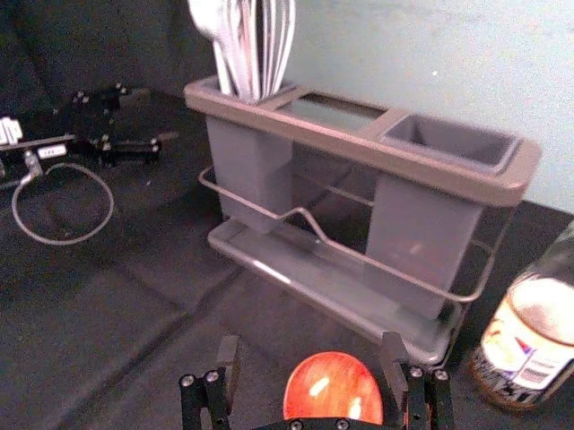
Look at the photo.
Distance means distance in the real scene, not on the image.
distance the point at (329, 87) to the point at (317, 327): 67.3 cm
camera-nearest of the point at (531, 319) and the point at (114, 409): the point at (531, 319)
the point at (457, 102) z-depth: 68.2 cm
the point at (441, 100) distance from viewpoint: 69.8 cm
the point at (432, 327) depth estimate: 26.9 cm
